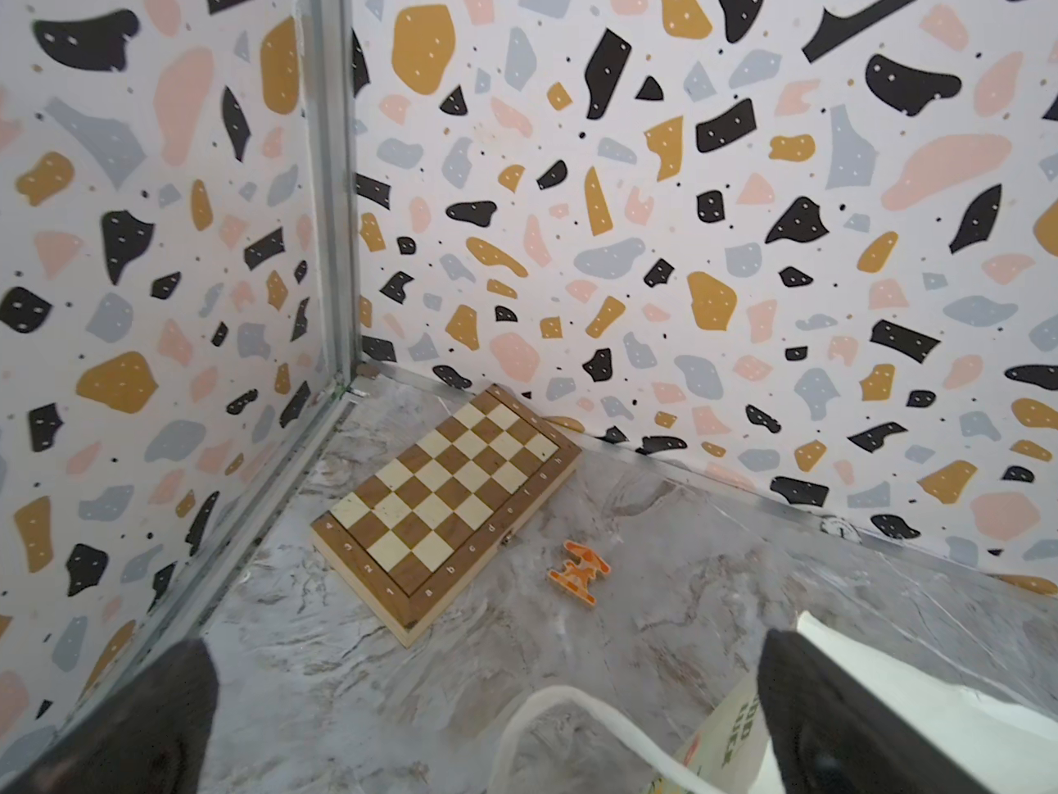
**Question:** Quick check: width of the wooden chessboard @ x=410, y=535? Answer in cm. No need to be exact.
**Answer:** Close to 12 centimeters.

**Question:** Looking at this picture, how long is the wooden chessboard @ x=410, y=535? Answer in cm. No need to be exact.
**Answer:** 24 centimeters end to end.

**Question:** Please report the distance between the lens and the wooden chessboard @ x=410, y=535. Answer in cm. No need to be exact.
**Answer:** About 47 centimeters.

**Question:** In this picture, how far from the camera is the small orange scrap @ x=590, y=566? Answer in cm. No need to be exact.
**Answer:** 49 centimeters or so.

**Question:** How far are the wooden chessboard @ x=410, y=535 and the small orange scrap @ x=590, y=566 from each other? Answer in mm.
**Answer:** roughly 163 millimeters

